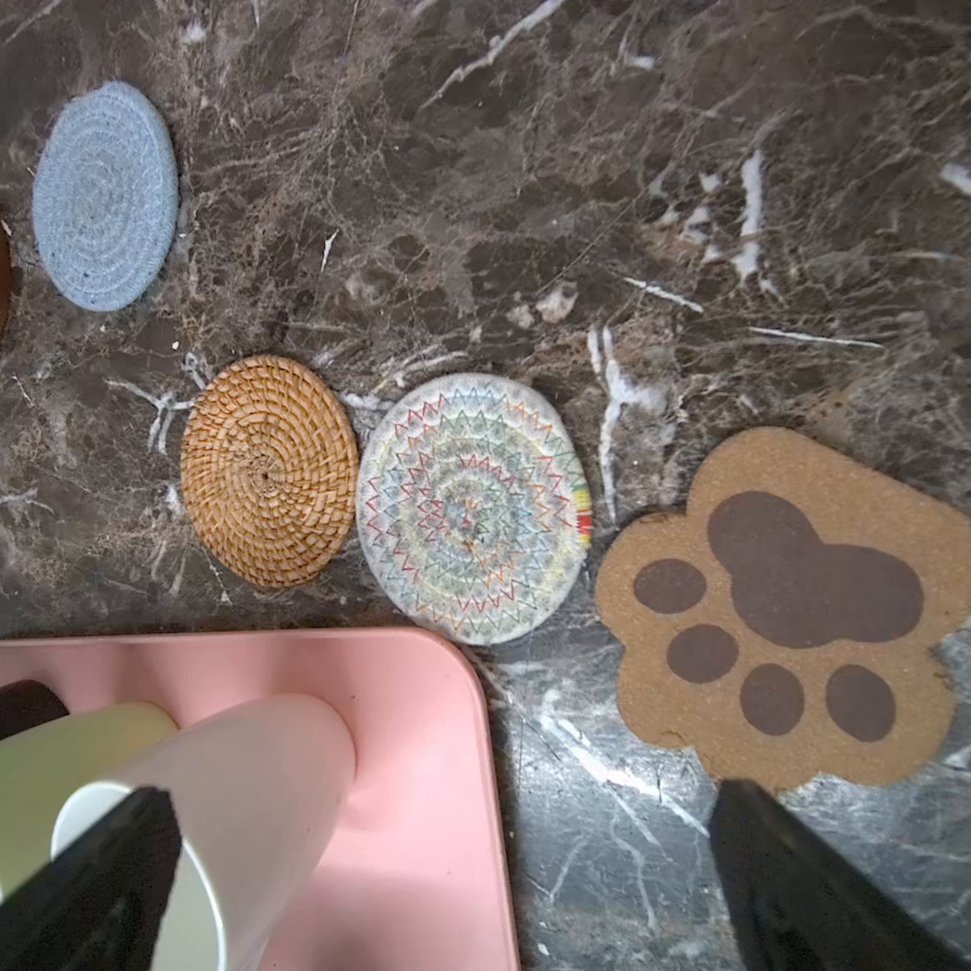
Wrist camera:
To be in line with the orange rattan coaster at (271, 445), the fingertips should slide 3.4 in to the left.
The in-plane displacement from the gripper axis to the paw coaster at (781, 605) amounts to 4.7 in to the right and 1.3 in down.
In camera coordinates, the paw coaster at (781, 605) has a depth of 7.8 in.
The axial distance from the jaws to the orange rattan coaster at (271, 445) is 7.6 in.
